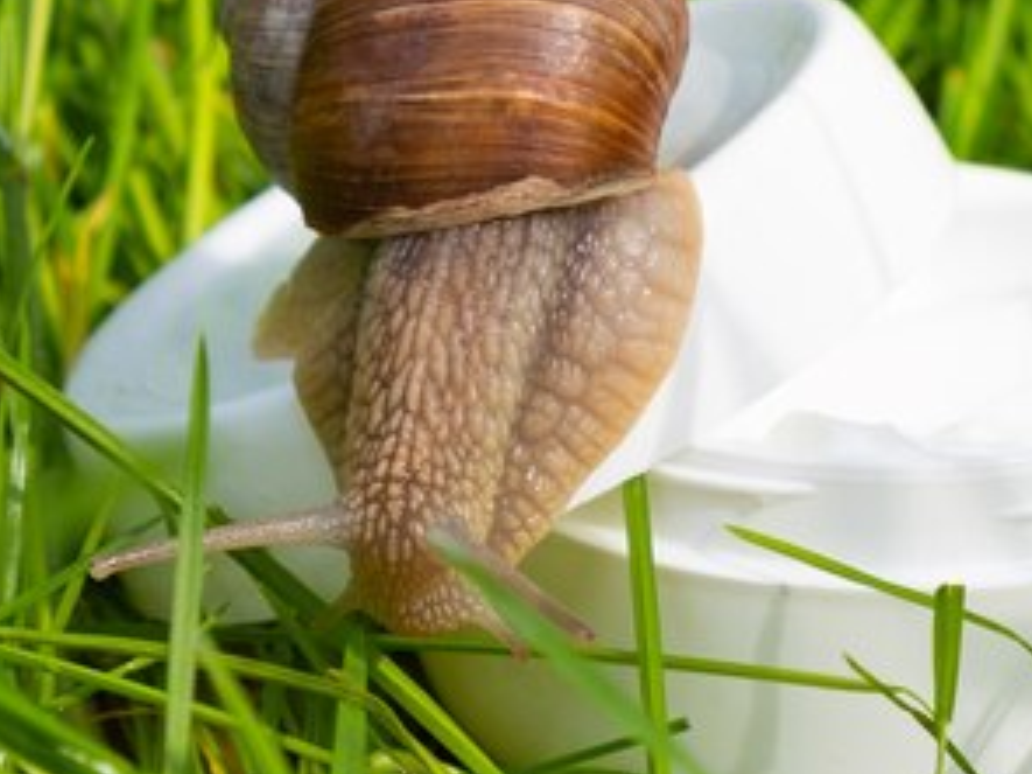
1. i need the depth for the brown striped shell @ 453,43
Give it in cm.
30.0cm
